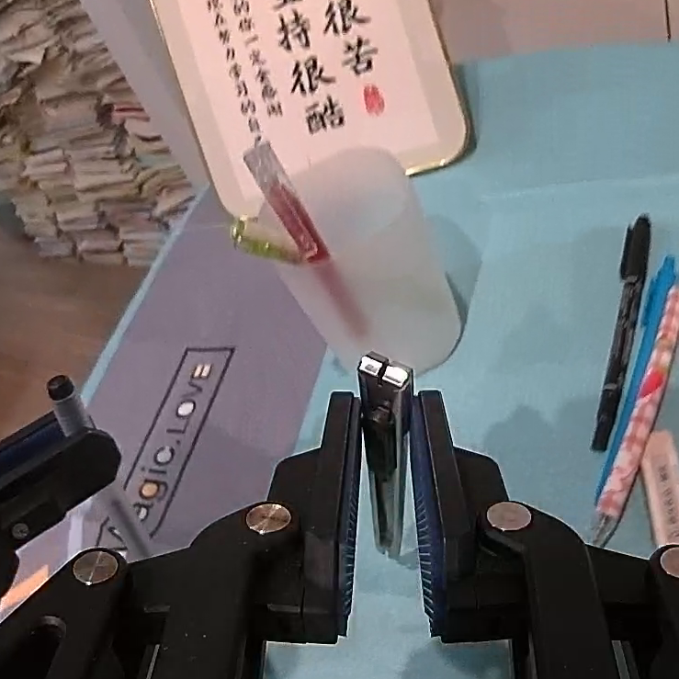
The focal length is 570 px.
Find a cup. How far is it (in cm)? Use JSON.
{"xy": [379, 268], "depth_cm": 23.0}
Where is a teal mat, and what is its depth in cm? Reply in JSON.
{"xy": [571, 149], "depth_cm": 36.3}
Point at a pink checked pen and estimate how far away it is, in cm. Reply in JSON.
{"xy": [650, 406], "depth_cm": 21.0}
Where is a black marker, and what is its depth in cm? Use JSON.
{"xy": [627, 314], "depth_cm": 25.5}
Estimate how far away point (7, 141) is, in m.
1.237
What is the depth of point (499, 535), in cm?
7.5
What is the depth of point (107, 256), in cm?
145.9
